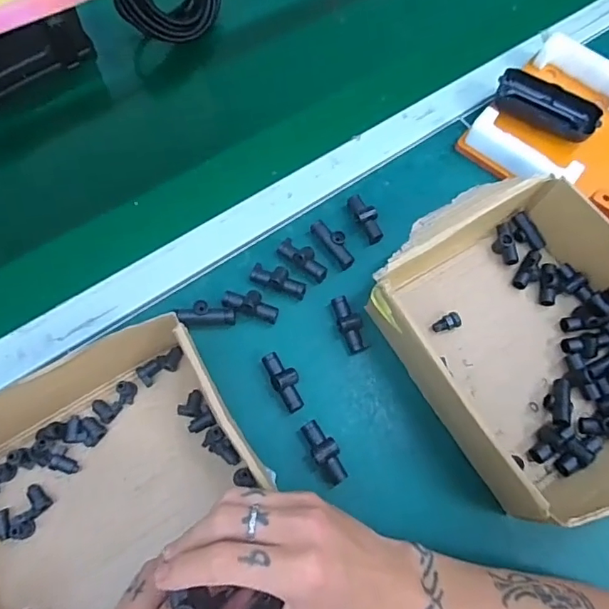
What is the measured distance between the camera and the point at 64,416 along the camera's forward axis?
0.39 metres

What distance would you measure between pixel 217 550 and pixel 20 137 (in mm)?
522

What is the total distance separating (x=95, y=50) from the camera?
0.56 meters

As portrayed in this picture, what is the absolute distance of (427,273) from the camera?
46.1 centimetres

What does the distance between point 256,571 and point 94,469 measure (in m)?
0.18

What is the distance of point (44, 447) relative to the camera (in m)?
0.38

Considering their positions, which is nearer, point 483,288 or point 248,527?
point 248,527

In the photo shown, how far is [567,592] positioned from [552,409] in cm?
13.5

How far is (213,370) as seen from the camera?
41.3 centimetres

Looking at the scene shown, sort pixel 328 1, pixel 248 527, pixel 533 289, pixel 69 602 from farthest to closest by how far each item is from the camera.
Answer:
pixel 328 1 > pixel 533 289 > pixel 69 602 > pixel 248 527

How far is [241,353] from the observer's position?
421 millimetres

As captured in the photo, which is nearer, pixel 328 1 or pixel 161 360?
pixel 161 360

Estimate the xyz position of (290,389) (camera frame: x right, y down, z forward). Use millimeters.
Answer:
(-11, 67, 404)

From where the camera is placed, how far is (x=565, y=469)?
1.322ft

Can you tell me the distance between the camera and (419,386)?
419 mm

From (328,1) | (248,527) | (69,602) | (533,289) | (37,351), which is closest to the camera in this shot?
(248,527)

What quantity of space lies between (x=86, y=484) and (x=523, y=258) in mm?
427

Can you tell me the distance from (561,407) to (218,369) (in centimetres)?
28.7

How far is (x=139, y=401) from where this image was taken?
397mm

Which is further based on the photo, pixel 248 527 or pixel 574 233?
pixel 574 233

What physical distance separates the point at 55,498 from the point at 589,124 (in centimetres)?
61.0

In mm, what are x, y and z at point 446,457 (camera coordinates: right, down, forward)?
(116, 123, 414)

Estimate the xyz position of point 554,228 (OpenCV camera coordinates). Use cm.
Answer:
(23.9, -7.5, 46.2)
